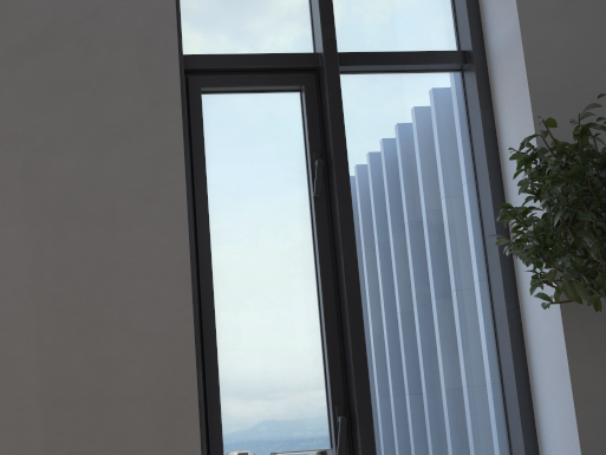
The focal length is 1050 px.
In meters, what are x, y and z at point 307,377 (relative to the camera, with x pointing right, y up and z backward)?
(0.01, -0.57, -4.04)

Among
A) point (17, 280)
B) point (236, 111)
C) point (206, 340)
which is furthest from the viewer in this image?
point (236, 111)

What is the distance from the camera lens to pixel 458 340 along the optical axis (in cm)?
419

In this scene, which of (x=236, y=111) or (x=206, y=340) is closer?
(x=206, y=340)

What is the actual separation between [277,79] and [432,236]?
0.89 meters

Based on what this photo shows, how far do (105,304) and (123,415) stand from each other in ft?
1.21

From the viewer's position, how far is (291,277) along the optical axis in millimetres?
4108

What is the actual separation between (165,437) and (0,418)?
1.76 feet

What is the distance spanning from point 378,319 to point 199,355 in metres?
0.74

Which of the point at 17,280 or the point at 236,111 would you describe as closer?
the point at 17,280

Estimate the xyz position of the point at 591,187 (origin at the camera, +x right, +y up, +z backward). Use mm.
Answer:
(867, 124, -3247)

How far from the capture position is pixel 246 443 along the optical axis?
3944mm

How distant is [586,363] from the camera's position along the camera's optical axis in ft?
12.4

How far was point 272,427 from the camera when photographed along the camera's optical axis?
13.0 feet

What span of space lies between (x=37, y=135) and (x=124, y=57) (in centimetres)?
42

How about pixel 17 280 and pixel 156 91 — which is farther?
pixel 156 91

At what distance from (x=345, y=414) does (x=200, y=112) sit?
1.29 meters

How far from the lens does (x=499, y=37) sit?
13.8 feet

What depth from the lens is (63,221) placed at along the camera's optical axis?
3509mm

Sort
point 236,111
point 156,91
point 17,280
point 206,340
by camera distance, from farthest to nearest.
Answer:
point 236,111
point 206,340
point 156,91
point 17,280

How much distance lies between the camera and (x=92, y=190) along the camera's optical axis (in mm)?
3548

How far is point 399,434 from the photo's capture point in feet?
13.4

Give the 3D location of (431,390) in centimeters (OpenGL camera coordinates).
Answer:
(49, -63, -413)
